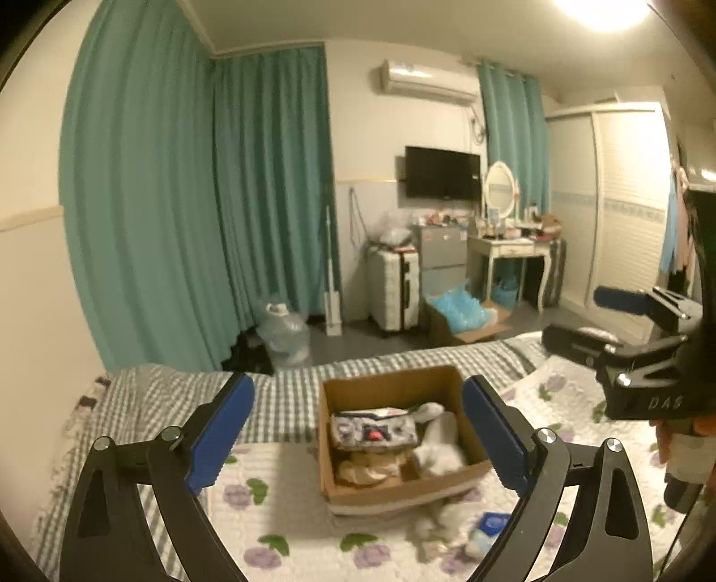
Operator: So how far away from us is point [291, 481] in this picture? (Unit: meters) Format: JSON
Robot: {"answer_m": 0.328}
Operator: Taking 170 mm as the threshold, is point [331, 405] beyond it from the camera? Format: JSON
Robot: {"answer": true}
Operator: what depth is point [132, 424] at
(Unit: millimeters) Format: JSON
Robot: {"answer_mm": 369}
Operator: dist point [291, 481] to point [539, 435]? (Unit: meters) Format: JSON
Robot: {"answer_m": 0.373}
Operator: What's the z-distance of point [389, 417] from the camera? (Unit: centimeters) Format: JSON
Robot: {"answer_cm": 35.0}
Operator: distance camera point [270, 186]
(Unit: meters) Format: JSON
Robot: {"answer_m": 1.886}
